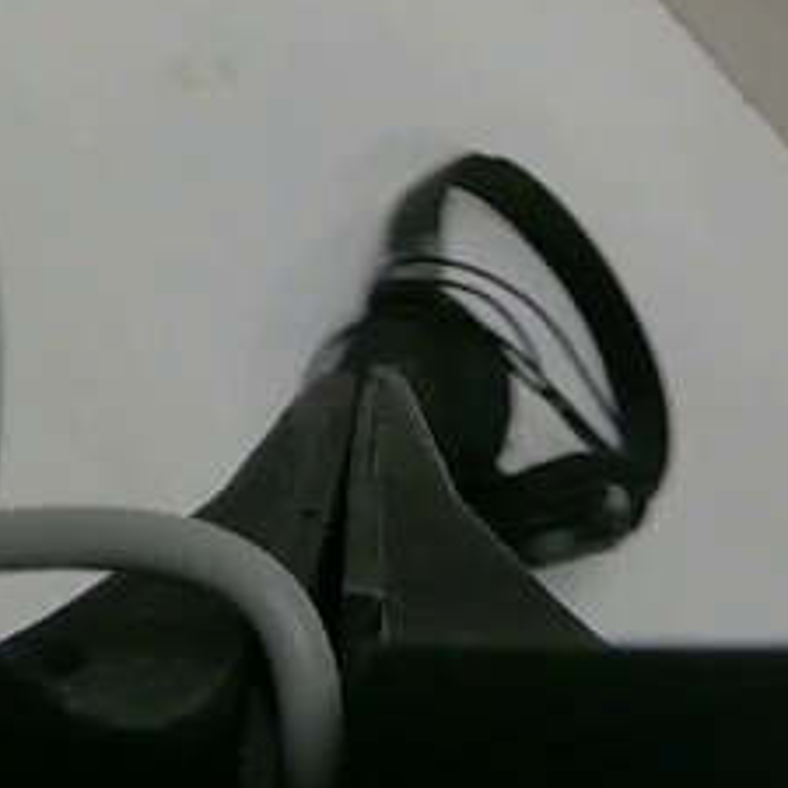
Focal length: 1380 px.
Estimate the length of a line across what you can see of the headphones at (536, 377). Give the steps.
Physical span ≈ 14.4 cm
Opposite edges: (390, 221), (651, 500)
Apparent span = sqrt((651 - 390)^2 + (500 - 221)^2) = 382 px
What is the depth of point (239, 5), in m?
0.54
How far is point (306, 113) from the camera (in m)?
0.54
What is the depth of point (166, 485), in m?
0.45
